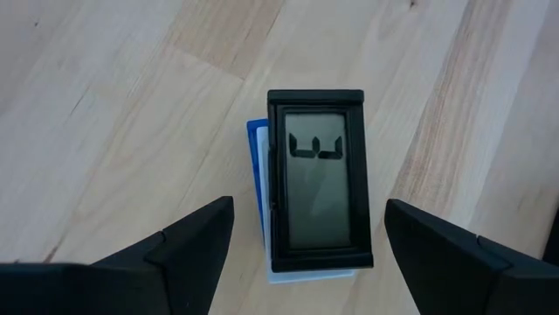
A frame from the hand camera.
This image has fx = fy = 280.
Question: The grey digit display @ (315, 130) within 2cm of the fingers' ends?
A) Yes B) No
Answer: B) No

